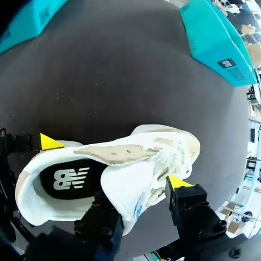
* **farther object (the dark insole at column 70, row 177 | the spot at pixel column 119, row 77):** spot at pixel column 119, row 77
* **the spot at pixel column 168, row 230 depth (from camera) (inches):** 9.5
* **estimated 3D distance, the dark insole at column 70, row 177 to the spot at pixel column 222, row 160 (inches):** 18.2
